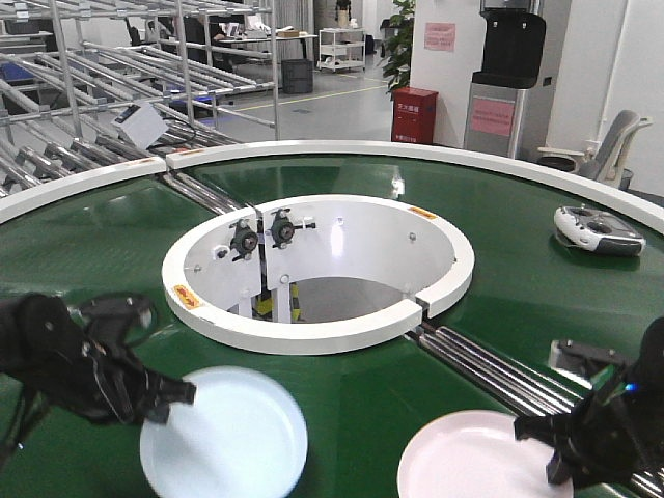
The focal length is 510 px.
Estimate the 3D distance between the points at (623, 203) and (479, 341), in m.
0.732
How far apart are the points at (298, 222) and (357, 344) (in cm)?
56.6
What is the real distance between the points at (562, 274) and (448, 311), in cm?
31.0
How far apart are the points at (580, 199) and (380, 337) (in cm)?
91.6
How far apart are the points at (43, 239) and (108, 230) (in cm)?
14.2
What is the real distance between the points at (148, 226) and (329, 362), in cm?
70.0
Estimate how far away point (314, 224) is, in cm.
133.5
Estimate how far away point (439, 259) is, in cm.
116.8
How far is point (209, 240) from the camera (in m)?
1.138
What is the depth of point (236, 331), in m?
0.815
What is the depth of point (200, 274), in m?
1.124
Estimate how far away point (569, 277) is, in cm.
104.5
